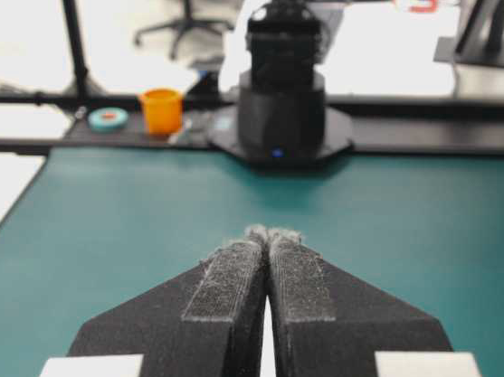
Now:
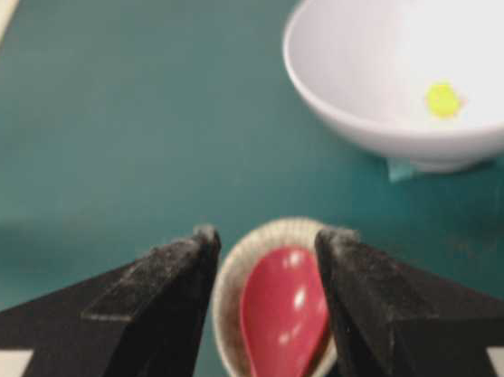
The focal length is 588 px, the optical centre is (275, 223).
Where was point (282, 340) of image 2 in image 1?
out of view
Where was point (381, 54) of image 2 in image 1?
[268, 345]
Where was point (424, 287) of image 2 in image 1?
on the gripper
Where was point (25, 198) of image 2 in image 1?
out of view
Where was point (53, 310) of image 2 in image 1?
on the gripper
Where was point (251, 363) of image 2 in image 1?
out of view
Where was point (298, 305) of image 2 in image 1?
out of view
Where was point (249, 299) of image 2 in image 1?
out of view
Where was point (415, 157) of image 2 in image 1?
out of view
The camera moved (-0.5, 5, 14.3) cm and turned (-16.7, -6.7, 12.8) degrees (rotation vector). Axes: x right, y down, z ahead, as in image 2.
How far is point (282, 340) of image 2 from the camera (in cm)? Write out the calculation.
In image 1: out of view, so can't triangulate
Estimated depth ≈ 23.8 cm
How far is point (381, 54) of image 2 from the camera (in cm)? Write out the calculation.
In image 1: (268, 345)
Lens distortion: small
Corrected for the turn = (268, 345) rotated by (16.7, 6.7, -12.8) degrees = (344, 164)
Disparity in y = 164 - 54 = 110 px
Pixels from centre = 164 - 223 = -59 px
Depth = (focal length * move down - pixels from centre * move ahead) / disparity = (588 * 5 - (-59) * 14.3) / 110 = (2940 - (-843.7)) / 110 = 3783.7 / 110 = 34.4 cm
